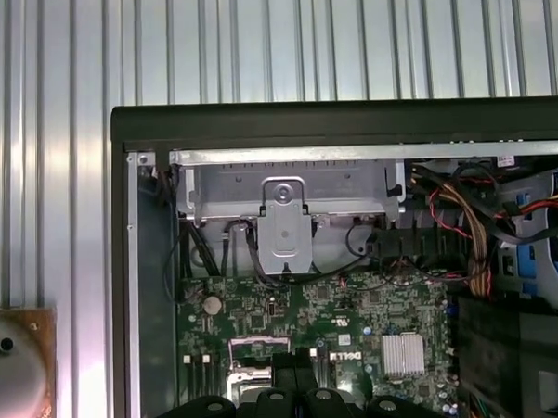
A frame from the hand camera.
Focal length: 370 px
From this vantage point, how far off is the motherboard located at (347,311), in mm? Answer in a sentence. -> The motherboard located at (347,311) appears at a camera distance of 412 millimeters.
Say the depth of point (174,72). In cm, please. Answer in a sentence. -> Along the camera's viewing axis, point (174,72) is 45.6 centimeters out.
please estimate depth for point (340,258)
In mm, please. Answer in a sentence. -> The camera is separated from point (340,258) by 429 millimeters.
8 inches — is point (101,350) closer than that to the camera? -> No
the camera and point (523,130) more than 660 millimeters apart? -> No
